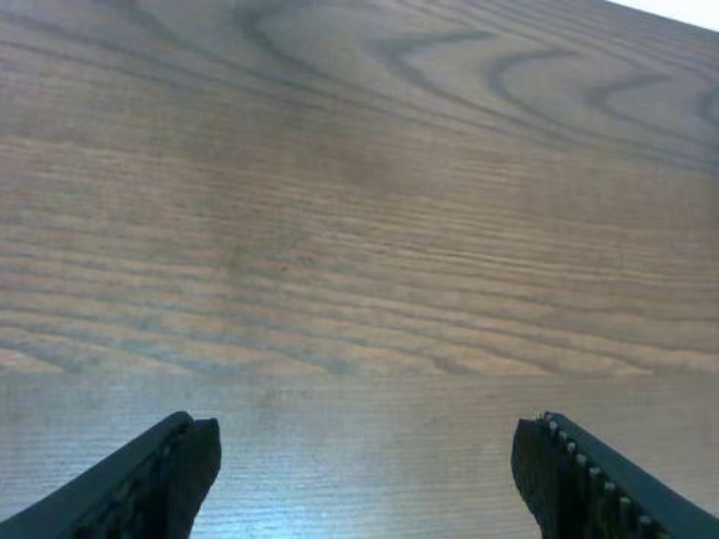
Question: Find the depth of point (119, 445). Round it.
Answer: ~29 centimetres

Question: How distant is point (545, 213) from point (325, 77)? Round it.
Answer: ~21 centimetres

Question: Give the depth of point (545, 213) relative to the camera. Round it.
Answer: ~40 centimetres

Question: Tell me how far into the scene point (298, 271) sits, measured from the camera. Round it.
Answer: ~34 centimetres

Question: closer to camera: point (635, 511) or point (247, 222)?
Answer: Point (635, 511)

